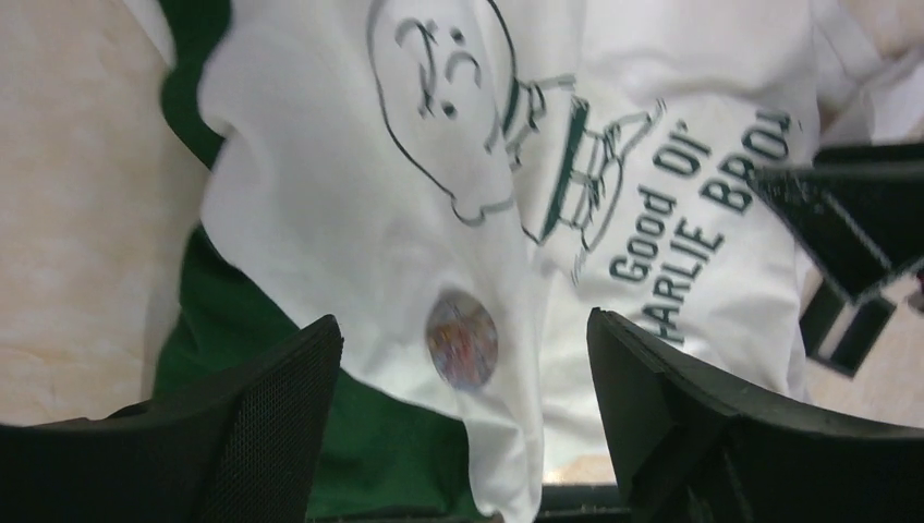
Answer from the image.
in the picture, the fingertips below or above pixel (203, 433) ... above
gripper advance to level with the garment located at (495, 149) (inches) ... 3
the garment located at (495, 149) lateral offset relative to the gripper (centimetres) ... right: 1
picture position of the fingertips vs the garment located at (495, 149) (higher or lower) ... lower
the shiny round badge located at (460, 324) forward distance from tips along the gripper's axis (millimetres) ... 34
